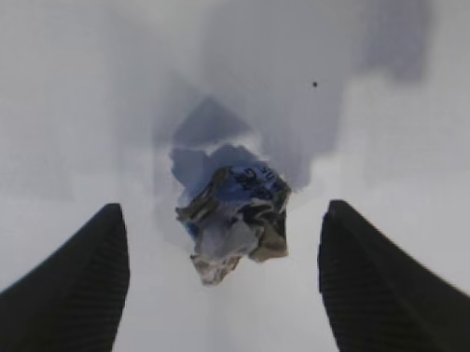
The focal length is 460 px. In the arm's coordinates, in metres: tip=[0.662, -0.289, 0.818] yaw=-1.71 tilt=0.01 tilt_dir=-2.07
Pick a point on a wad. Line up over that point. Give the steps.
Wad: at (235, 221)
Going straight down, the gripper lands at: (221, 210)
Gap right in the image ≈ 0.003 m
Gap up in the image ≈ -0.001 m
Image right, in the arm's axes = (cos(yaw), sin(yaw)) = (cos(-1.71), sin(-1.71)) = (-0.139, -0.990)
Image up, in the arm's axes = (-sin(yaw), cos(yaw)) = (0.990, -0.139)
Move = gap right * image right + gap up * image up = 0.003 * (-0.139, -0.990) + (-0.001) * (0.990, -0.139) = (-0.001, -0.003) m
New position = tip + move = (0.662, -0.289) + (-0.001, -0.003) = (0.661, -0.292) m
Length of the move = sqrt((-0.001)^2 + (-0.003)^2) = 0.003 m
Already lined up (within 0.02 m)? 0.003 < 0.02, so yes
